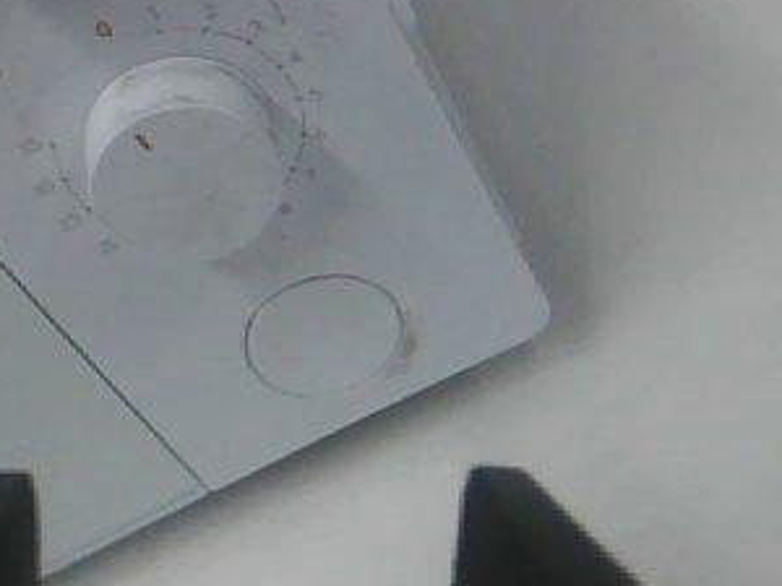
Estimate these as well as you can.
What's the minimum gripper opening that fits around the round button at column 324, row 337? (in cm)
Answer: ~3.5 cm
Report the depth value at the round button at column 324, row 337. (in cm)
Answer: ~28.9 cm
